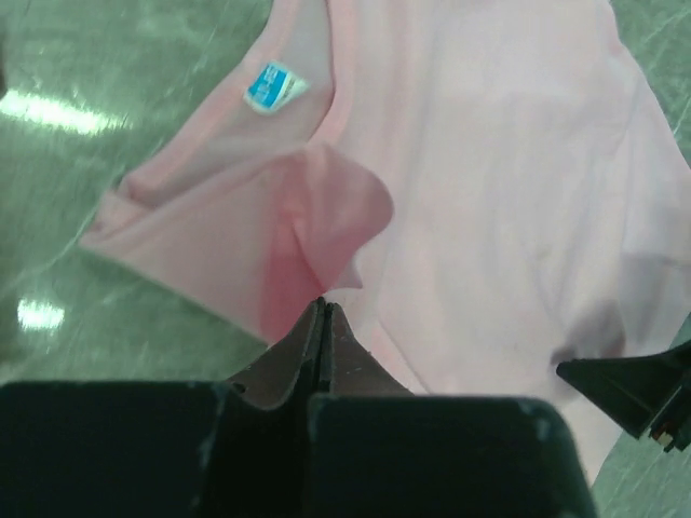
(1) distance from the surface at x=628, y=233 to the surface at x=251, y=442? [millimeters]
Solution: 466 millimeters
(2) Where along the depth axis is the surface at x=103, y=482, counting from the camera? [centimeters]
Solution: 3.0 centimeters
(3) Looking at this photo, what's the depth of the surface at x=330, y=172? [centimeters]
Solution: 24.7 centimeters
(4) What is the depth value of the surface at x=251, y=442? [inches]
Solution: 1.9 inches
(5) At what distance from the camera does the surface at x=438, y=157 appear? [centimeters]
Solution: 28.4 centimeters
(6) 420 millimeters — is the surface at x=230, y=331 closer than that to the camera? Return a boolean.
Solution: true
